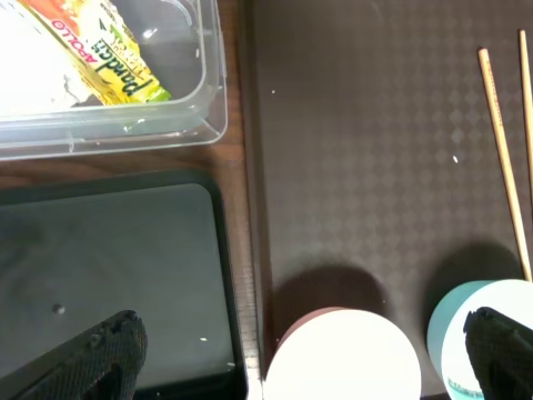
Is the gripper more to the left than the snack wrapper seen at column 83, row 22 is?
no
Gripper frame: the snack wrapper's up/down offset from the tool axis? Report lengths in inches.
2.9 inches up
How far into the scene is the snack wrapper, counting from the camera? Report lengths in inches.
approx. 9.5 inches
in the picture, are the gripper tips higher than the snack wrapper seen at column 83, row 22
no
